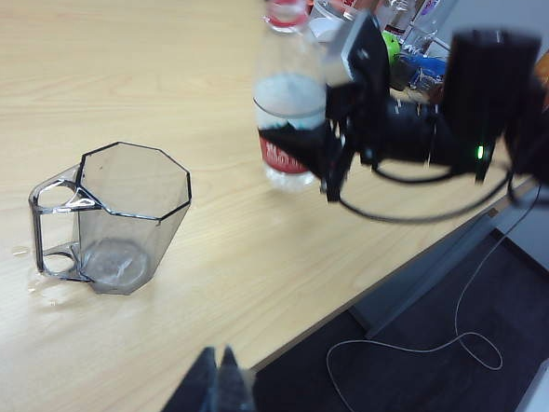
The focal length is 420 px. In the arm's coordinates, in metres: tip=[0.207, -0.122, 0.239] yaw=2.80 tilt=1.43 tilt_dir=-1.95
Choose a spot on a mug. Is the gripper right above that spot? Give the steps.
Mug: at (130, 200)
Where the gripper would land: below the image
Gap right in the image ~ -0.055 m
Gap up in the image ~ 0.215 m
Image right, in the arm's axes = (cos(yaw), sin(yaw)) = (cos(2.80), sin(2.80)) = (-0.942, 0.335)
Image up, in the arm's axes = (-sin(yaw), cos(yaw)) = (-0.335, -0.942)
Move = gap right * image right + gap up * image up = -0.055 * (-0.942, 0.335) + 0.215 * (-0.335, -0.942) = (-0.020, -0.221) m
Target = tip + move = (0.207, -0.122) + (-0.020, -0.221) = (0.187, -0.343) m
Length of the move = sqrt((-0.020)**2 + (-0.221)**2) = 0.222 m
Lined up (within 0.02 m)? 0.222 >= 0.02, so no
